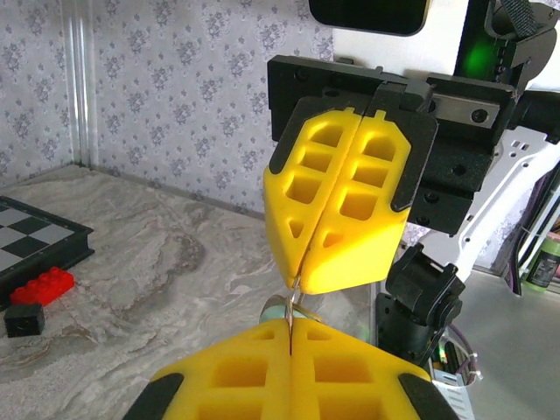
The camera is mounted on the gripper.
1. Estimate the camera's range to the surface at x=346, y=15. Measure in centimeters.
about 13.0 cm
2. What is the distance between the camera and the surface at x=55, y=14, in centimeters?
about 69.5 cm
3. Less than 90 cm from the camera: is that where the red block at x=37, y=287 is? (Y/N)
Y
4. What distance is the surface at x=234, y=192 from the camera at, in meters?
about 0.825 m
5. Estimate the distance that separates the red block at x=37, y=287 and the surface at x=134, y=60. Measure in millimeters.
about 537 mm
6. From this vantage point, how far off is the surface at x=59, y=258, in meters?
about 0.476 m
